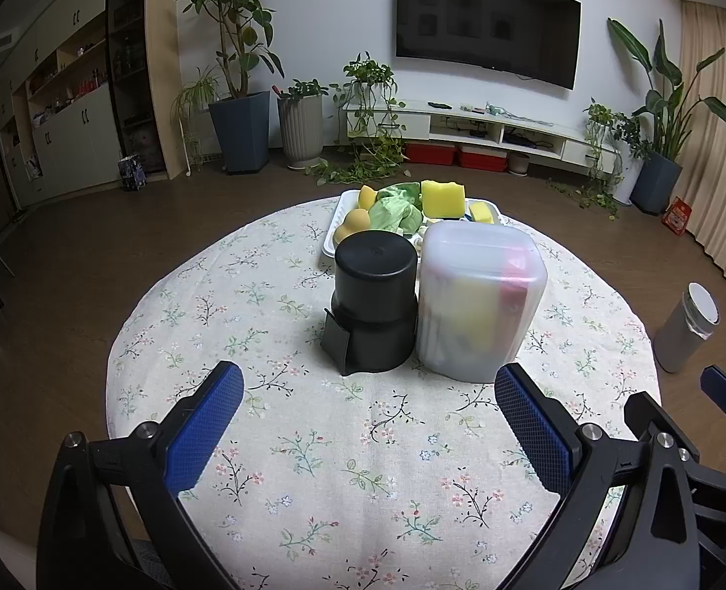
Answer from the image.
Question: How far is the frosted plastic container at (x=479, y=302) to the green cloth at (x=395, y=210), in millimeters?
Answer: Roughly 231 mm in a straight line.

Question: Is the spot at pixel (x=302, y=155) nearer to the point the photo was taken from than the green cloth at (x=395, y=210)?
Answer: No.

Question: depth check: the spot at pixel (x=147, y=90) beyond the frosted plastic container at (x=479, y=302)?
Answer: Yes.

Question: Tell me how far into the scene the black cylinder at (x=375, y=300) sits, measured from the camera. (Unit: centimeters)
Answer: It's 24.1 cm away.

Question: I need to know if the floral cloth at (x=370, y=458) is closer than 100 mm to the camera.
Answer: No.

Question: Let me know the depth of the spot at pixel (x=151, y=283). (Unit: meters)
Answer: 1.102 m from the camera.

